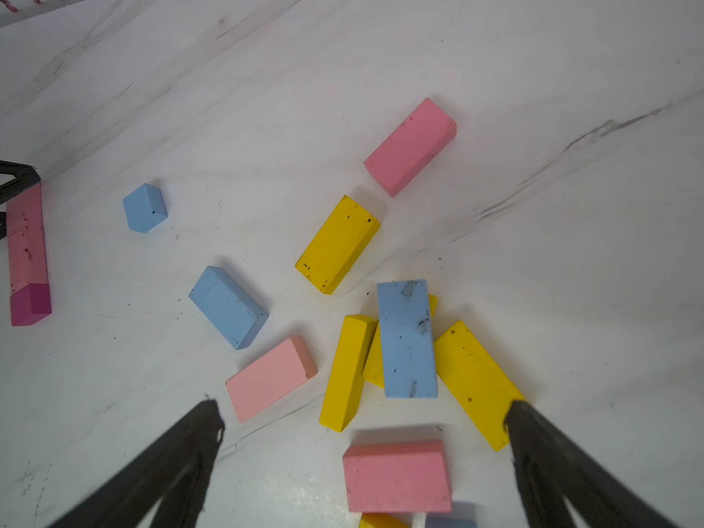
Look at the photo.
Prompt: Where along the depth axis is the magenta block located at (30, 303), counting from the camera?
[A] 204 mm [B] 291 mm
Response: B

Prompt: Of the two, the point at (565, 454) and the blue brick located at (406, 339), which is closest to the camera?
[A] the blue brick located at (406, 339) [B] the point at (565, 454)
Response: B

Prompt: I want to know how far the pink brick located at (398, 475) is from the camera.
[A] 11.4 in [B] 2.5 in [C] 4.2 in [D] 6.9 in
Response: D

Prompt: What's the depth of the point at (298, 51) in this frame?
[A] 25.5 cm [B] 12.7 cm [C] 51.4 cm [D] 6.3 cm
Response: A

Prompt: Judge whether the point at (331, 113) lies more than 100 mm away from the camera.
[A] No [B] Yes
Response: B

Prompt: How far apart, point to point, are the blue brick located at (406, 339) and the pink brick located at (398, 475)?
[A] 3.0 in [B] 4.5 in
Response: A

